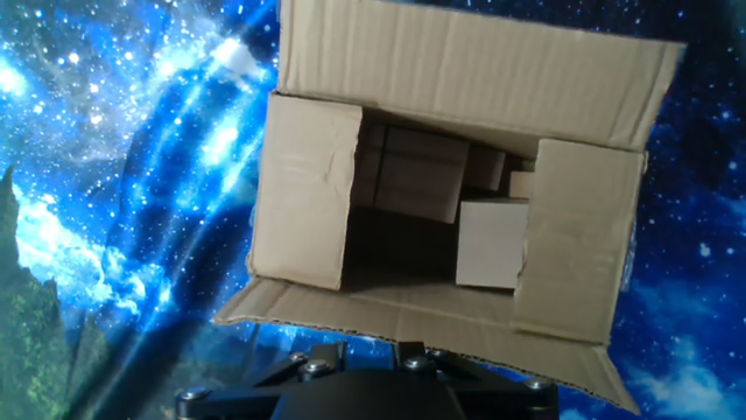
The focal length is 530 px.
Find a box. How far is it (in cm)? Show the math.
Position in the image: (548, 93)
Edges: (265, 144), (632, 222)
Span in the image = sqrt((632 - 265)^2 + (222 - 144)^2) = 375 px
Real span: about 20.8 cm
Distance from the camera = focal length * real span / span in the image = 530 * 20.8 / 375 = 29.4 cm
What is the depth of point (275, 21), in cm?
43.2
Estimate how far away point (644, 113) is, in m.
0.272
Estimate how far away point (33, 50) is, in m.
0.460
